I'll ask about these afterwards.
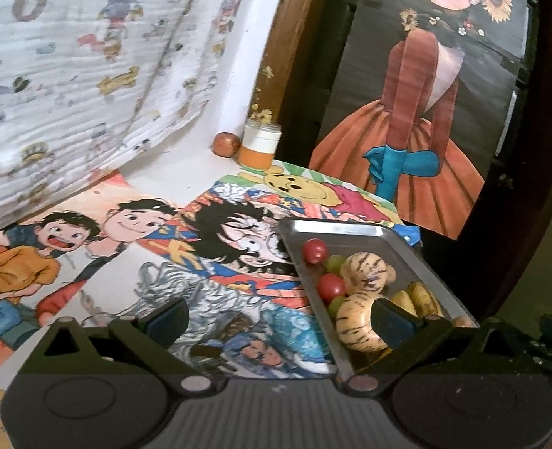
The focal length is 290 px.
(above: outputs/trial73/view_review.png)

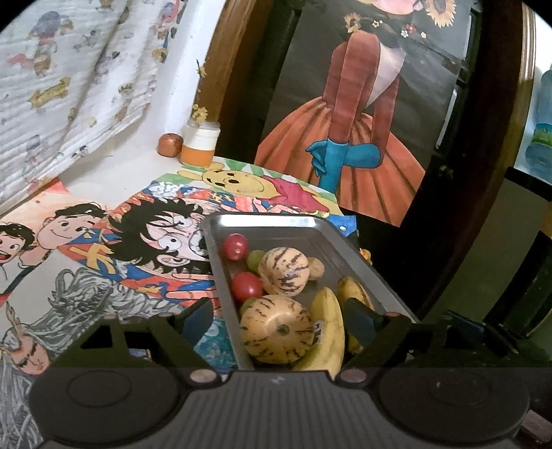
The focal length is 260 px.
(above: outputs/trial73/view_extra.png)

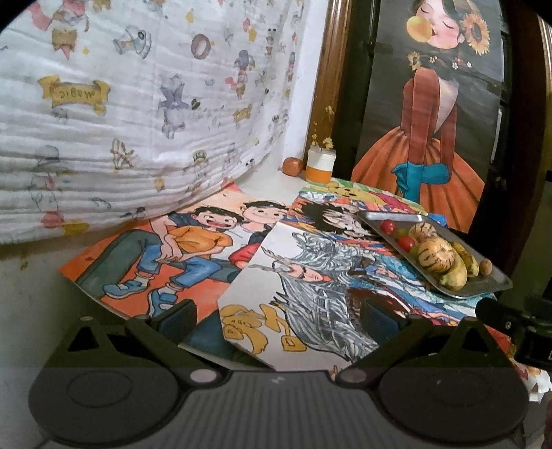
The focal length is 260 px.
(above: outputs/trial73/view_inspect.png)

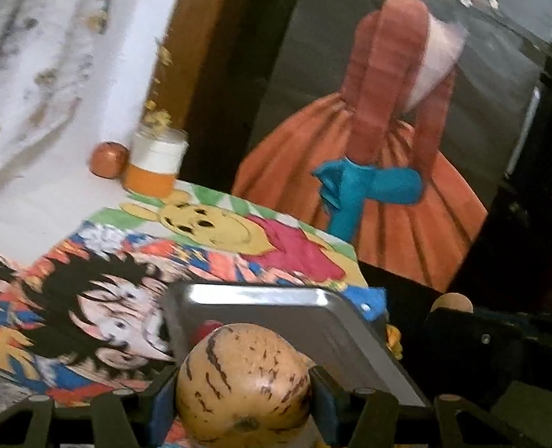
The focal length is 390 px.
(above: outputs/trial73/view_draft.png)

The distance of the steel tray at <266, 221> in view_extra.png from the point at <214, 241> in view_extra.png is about 10.7 cm.
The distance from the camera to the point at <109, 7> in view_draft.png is 47.8 cm.
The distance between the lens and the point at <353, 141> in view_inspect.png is 93.7 cm.
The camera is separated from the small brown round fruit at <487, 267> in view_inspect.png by 31.7 cm.
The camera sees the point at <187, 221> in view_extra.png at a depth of 33.6 cm.
